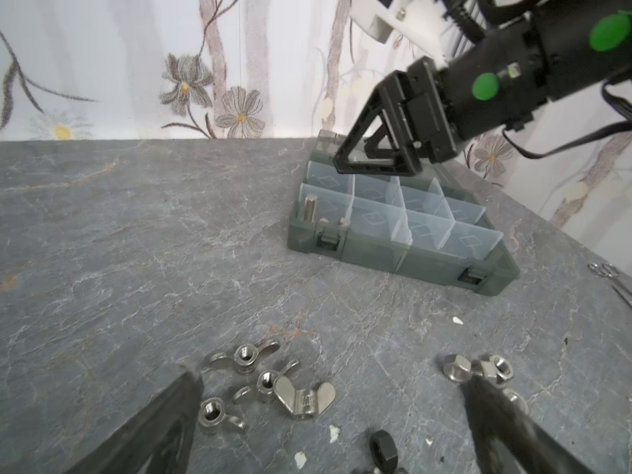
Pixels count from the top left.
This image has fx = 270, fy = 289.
Next: the spot at pixel (57, 95) or the spot at pixel (200, 322), which is closer to the camera?
Answer:
spot at pixel (200, 322)
How far from the camera would you say the spot at pixel (454, 380) is? Use centimetres. Digits only.
Answer:
25.0
Are the camera and the spot at pixel (227, 102) less than 100cm apart?
Answer:
yes
When you look at this photo, can you tell me which of the two, the spot at pixel (546, 258) or the spot at pixel (232, 311), is positioned farther away from the camera that took it?
Answer:
spot at pixel (546, 258)
Tell me the distance from the camera to the spot at pixel (32, 171). Use centimetres. Digits only.
Answer:
35.0
